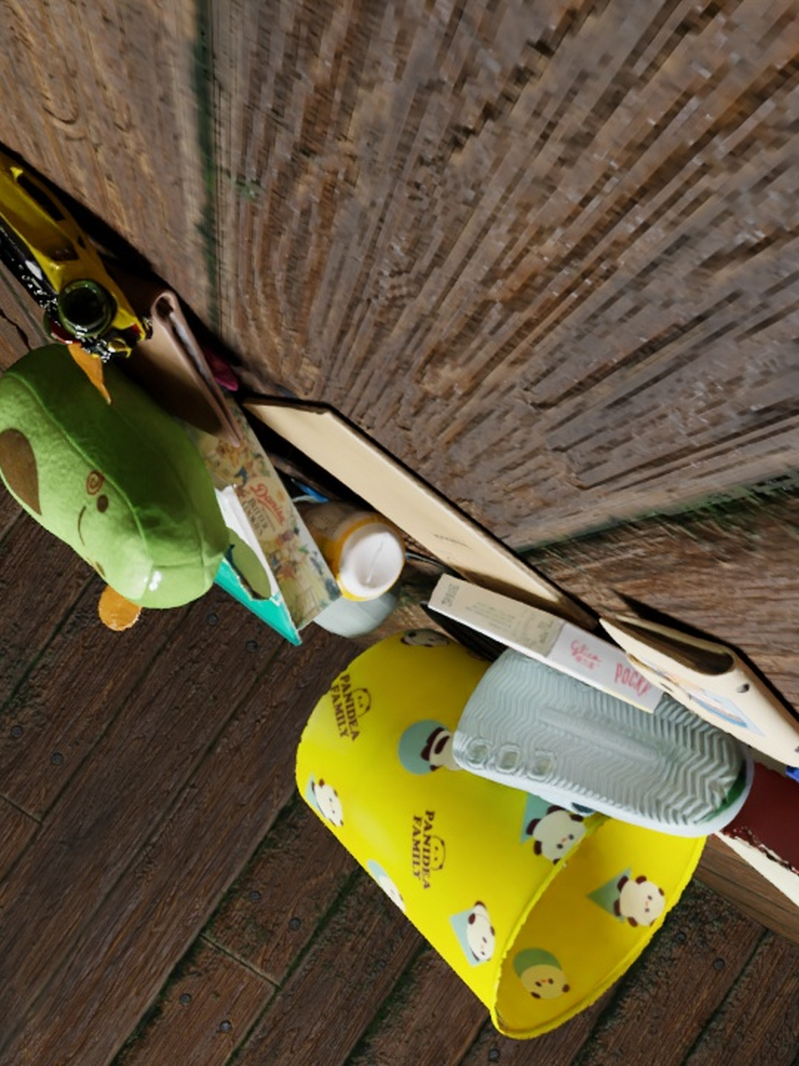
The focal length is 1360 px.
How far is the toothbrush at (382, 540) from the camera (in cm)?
98.2
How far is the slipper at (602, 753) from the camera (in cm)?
88.6
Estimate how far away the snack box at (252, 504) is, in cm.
92.1
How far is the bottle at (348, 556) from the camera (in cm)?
95.2
